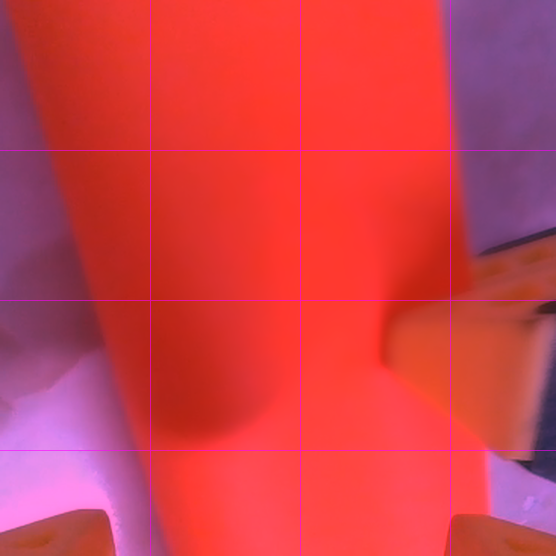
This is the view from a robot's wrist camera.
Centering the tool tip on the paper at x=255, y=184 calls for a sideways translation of 0.5 centimeters to the left.
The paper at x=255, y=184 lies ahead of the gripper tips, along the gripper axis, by 4.5 centimeters.
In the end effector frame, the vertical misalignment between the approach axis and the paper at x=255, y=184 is 4.6 centimeters up.
